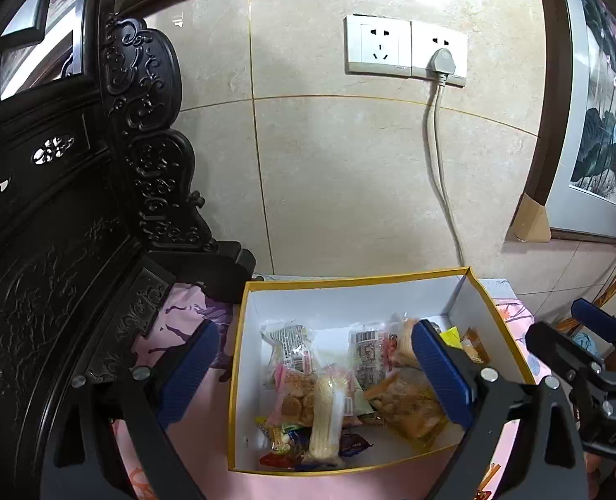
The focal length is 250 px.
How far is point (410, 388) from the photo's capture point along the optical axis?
0.839 ft

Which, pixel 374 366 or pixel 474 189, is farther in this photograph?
pixel 474 189

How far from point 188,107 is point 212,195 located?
0.156 m

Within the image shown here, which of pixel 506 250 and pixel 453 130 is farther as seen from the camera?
pixel 506 250

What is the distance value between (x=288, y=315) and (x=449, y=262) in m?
0.334

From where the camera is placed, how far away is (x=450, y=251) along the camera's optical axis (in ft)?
1.427

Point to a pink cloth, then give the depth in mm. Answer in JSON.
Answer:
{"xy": [198, 450], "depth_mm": 231}

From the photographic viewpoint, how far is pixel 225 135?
1.113 feet

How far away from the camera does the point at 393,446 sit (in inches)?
9.06

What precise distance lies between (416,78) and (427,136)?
8.9cm

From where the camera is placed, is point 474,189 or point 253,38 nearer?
point 253,38

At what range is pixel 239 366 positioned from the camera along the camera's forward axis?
9.48 inches

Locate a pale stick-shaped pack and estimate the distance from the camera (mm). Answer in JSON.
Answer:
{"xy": [327, 417], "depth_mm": 207}

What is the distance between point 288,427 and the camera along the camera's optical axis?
8.94 inches

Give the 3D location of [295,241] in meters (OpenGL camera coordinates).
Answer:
(-0.022, 0.015, -0.452)

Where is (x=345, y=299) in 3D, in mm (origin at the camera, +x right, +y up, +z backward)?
(51, -68, -341)

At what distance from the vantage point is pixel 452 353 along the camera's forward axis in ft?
0.257

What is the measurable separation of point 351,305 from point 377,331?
0.064m

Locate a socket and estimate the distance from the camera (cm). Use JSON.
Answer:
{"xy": [405, 46], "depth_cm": 23.2}

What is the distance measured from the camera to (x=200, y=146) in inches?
13.81

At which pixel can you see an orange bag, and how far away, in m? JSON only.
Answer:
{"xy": [405, 405], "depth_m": 0.237}
